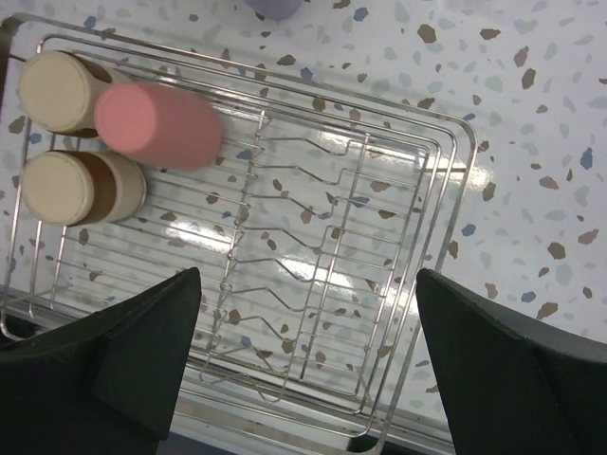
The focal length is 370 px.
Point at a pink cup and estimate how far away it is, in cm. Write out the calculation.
Position in the image: (156, 123)
Opposite edges: (149, 164), (167, 86)
Apparent size = √((167 − 149)² + (164 − 86)²) = 80 px
Physical size ≈ 6.5 cm
Distance = focal length × physical size ÷ apparent size = 370 × 6.5 ÷ 80 = 30.1 cm
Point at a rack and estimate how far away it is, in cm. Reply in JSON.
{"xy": [327, 198], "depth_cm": 41.0}
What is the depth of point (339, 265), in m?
0.418
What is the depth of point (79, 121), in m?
0.308
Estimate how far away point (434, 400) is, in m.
0.430
